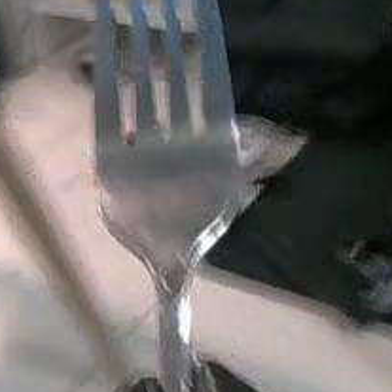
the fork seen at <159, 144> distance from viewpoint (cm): 12.3
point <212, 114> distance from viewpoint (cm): 12.6
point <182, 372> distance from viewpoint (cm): 10.1
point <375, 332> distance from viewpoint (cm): 113.7
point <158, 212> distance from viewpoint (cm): 11.9
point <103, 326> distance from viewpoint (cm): 97.8
